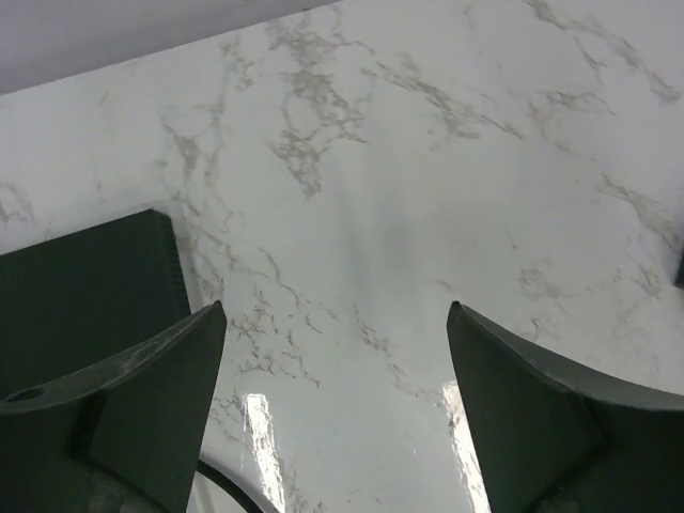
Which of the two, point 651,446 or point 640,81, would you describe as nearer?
point 651,446

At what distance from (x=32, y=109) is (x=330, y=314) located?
278mm

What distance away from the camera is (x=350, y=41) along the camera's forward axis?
294mm

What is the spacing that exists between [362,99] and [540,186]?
131mm

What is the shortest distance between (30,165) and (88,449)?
0.323 meters

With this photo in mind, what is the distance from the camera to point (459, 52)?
0.932ft

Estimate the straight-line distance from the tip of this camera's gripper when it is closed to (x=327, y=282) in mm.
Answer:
124

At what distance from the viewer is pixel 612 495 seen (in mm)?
64

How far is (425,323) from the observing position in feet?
0.861

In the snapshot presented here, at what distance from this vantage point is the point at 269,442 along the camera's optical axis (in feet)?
0.864

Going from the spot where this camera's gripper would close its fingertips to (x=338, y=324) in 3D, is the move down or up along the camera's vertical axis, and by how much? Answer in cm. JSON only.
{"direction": "down", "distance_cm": 2.2}

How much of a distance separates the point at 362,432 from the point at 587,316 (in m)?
0.154

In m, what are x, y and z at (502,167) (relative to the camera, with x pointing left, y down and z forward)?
(-0.106, -0.059, 0.270)

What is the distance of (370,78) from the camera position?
0.289 meters

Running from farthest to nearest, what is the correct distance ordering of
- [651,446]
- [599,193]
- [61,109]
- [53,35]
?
[61,109]
[53,35]
[599,193]
[651,446]

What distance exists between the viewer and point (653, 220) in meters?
0.255

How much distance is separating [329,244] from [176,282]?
0.102 metres

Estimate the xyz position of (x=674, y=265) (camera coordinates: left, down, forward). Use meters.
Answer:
(-0.203, 0.005, 0.250)

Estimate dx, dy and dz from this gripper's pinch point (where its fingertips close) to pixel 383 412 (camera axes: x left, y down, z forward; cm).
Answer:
(-2.9, 7.5, 10.9)

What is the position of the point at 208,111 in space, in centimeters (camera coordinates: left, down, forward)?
(9.4, -10.5, 29.9)

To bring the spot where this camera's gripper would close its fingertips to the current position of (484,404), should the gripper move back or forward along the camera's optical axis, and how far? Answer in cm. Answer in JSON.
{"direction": "back", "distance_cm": 3.6}

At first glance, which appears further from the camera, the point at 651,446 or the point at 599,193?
the point at 599,193

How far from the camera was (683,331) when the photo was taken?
0.245 meters

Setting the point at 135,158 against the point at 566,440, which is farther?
the point at 135,158

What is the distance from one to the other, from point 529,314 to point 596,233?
6.6cm

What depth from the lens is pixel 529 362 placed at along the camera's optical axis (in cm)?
9.1

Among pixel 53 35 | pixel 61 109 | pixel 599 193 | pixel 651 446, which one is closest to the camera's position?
pixel 651 446
